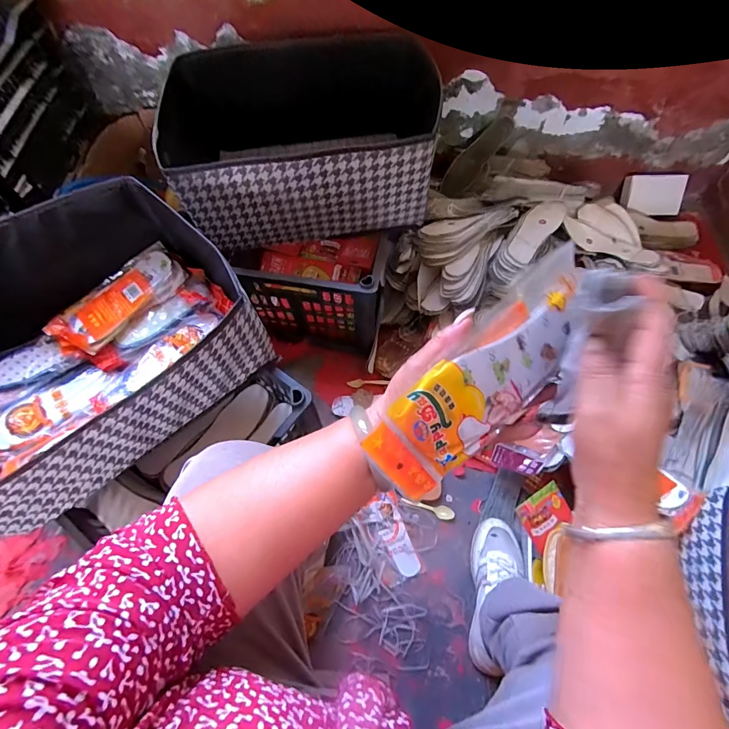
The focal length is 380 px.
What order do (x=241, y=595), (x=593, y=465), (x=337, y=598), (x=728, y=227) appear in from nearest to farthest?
1. (x=593, y=465)
2. (x=241, y=595)
3. (x=337, y=598)
4. (x=728, y=227)

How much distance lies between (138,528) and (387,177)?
574 millimetres

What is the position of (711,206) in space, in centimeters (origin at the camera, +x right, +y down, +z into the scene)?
(102.7, -46.9, 112.1)

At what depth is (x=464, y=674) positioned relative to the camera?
0.664m

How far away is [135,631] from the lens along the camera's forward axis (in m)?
0.213

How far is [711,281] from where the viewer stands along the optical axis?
3.033 ft

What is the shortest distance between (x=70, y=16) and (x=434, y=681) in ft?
4.593

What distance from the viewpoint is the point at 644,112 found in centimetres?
93.6

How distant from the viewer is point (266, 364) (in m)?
0.592

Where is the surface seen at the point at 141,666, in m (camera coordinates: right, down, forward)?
(-0.122, 0.165, 0.207)

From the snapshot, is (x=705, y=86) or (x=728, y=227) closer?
(x=705, y=86)

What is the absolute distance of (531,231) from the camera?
0.821 metres

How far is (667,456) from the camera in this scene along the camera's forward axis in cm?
67.4

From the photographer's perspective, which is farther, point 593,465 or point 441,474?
point 441,474

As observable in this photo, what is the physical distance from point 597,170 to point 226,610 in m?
1.330

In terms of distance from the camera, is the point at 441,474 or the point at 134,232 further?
the point at 134,232

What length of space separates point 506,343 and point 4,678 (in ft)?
1.096

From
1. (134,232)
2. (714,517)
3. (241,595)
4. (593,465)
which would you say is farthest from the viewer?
(134,232)

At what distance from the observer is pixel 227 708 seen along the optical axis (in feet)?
0.753

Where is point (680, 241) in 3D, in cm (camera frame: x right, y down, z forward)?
(89.0, -34.7, 106.8)

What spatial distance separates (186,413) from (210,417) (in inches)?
5.92

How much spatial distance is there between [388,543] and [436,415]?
1.816ft

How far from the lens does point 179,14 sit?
0.749 metres
